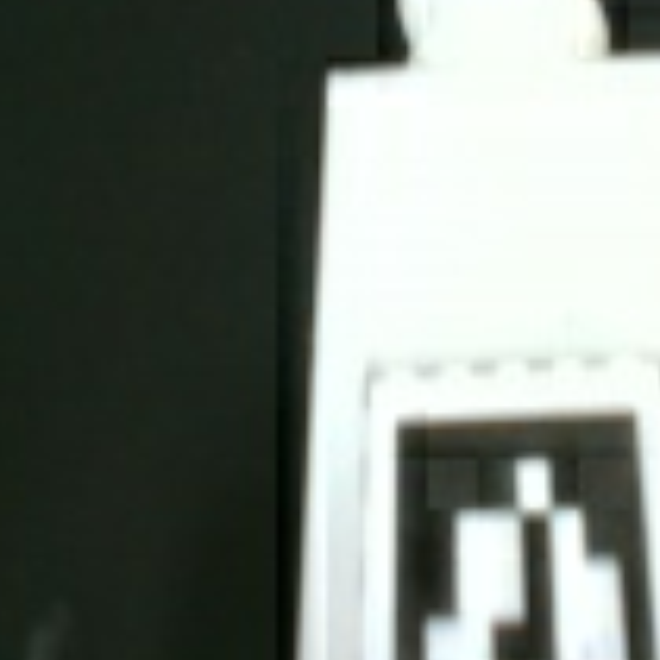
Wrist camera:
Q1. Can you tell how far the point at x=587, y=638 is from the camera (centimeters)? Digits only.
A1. 7.5

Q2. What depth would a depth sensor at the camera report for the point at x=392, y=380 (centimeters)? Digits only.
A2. 8.5

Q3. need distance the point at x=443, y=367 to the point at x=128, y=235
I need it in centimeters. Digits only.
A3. 6.5

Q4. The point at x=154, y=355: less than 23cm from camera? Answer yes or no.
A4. yes

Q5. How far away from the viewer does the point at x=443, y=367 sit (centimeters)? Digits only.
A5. 8.5

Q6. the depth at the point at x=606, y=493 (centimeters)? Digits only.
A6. 7.9

